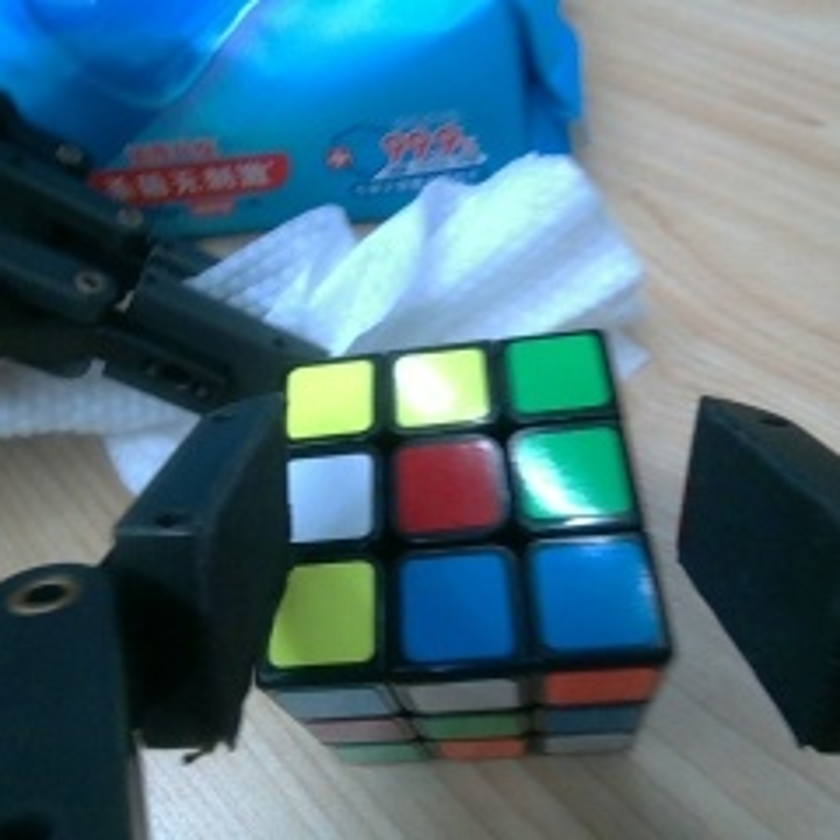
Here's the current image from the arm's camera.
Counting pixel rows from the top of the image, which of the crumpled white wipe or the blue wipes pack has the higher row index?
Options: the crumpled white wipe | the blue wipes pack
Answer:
the crumpled white wipe
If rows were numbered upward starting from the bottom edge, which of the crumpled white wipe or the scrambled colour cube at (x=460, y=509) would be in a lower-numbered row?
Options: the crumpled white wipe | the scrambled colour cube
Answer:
the scrambled colour cube
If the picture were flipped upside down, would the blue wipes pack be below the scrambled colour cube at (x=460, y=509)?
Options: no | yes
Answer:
yes
